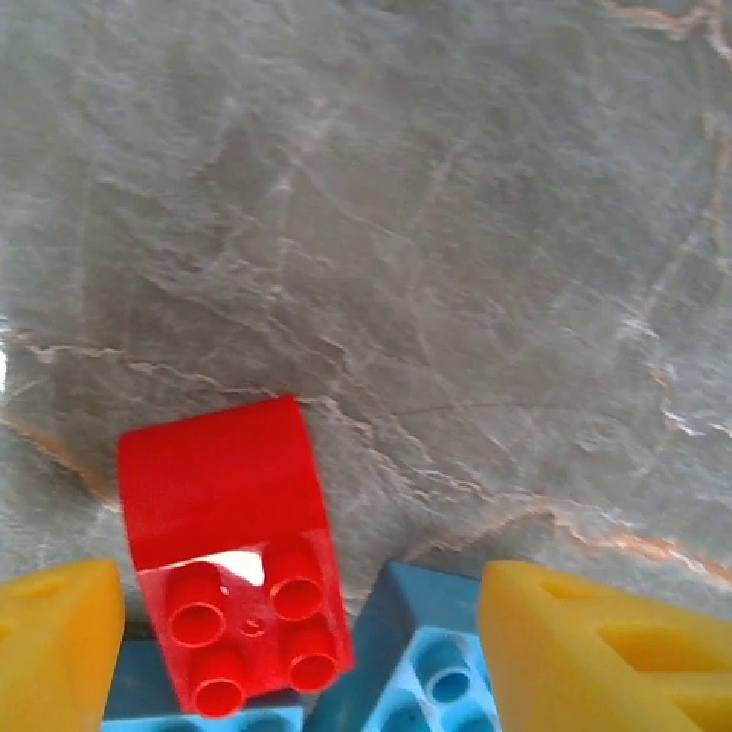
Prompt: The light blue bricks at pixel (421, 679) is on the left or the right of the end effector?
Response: Easy: right.

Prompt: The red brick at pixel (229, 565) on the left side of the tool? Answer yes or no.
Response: yes

